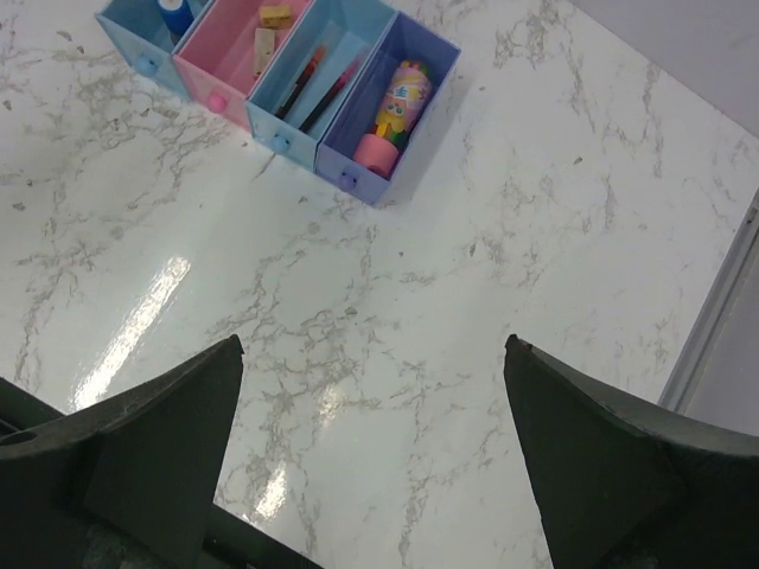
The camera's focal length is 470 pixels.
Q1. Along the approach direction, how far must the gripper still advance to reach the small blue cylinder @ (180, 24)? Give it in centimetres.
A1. Estimated 39.6 cm.

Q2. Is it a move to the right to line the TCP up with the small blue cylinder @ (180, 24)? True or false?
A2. False

